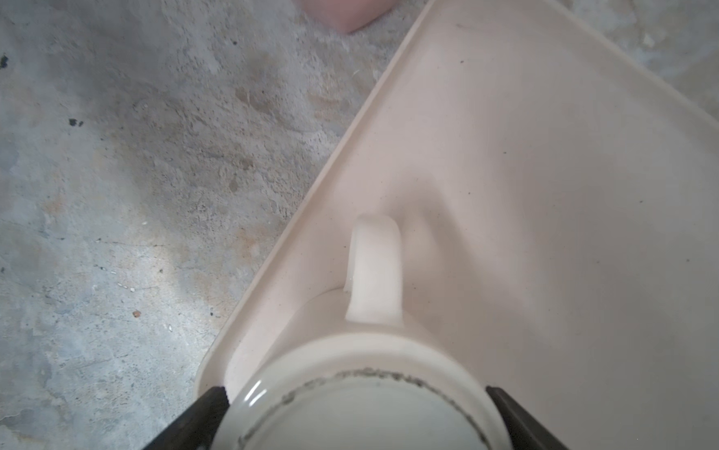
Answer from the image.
**Question:** From the viewpoint of this shot, is the surface at column 97, row 144 under 0.35 metres away? True or false?
**Answer:** true

**Question:** How far does the camera sit from the surface at column 603, row 266 in metres? No need to be exact. Answer in a sentence.
**Answer:** The camera sees the surface at column 603, row 266 at a depth of 0.16 metres.

**Question:** Work out how far the surface at column 629, row 157 is from the surface at column 523, row 130. Give it in metres. No need to be exact. Answer in a sentence.
**Answer:** A straight line from the surface at column 629, row 157 to the surface at column 523, row 130 would be 0.07 metres long.

